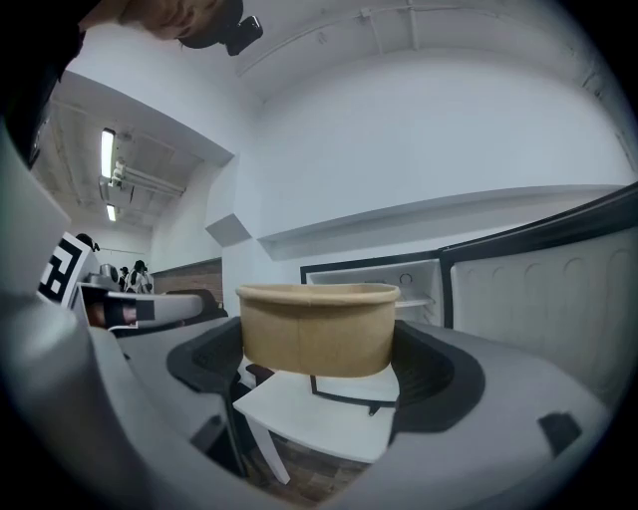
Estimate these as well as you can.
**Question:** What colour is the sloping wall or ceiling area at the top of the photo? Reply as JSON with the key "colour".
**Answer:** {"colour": "white"}

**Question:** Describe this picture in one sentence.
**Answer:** A gripper with dark fingers holds a round tan container above a white surface, in front of what looks like an open small fridge in a white-walled room.

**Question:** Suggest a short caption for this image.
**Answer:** Gripper holding a paper bowl

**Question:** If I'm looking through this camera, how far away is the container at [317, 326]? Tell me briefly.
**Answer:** About 5.9 cm.

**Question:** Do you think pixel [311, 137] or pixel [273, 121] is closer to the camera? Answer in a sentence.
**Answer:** The closer one is pixel [311, 137].

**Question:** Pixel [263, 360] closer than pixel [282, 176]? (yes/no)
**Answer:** yes

